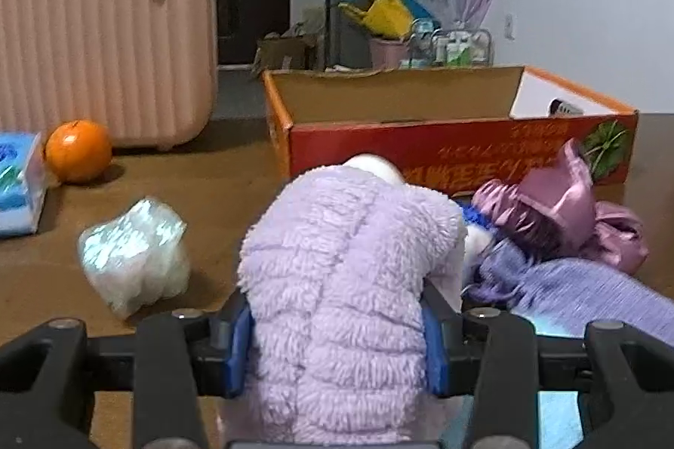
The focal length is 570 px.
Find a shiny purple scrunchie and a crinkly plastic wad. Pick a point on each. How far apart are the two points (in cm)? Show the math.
Shiny purple scrunchie: pixel (561, 210), depth ≈ 27.9 cm
Crinkly plastic wad: pixel (134, 253), depth ≈ 28.7 cm
Gap across the image ≈ 22.8 cm
Depth gap = 28.7 - 27.9 = 0.8 cm
Total distance = sqrt(gap across the image^2 + depth gap^2) = sqrt(22.8^2 + 0.8^2) = 22.8 cm
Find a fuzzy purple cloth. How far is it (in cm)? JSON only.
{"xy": [343, 308], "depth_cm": 11.4}
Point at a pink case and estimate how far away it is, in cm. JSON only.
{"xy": [77, 34], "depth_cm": 50.6}
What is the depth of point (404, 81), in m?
0.649
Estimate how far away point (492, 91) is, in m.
0.675
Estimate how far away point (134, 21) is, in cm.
51.2
